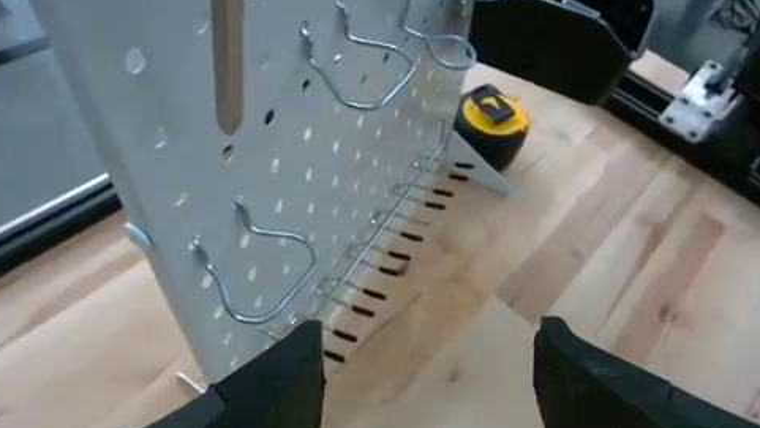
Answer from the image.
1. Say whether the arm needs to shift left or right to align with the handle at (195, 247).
Left.
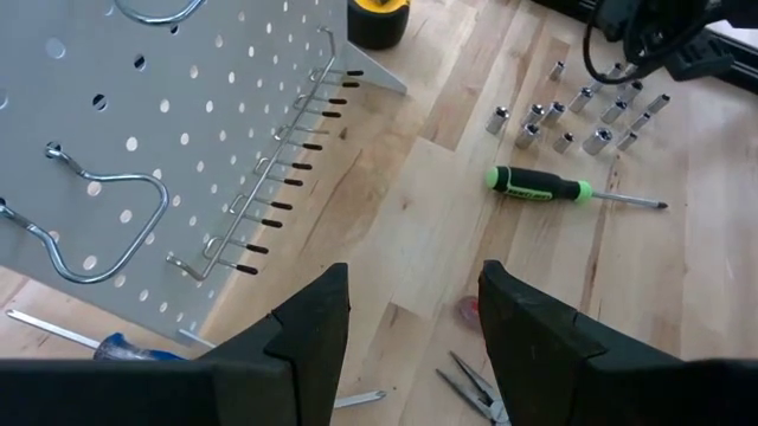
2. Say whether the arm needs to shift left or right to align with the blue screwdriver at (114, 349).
Left.
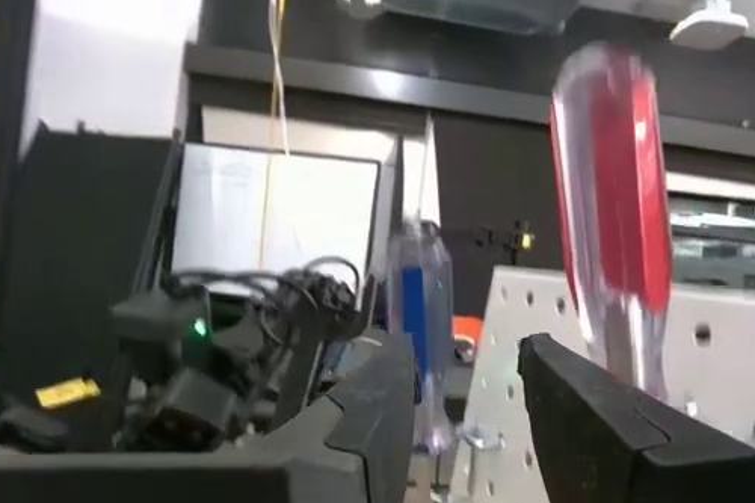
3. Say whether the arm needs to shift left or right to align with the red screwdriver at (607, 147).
Right.
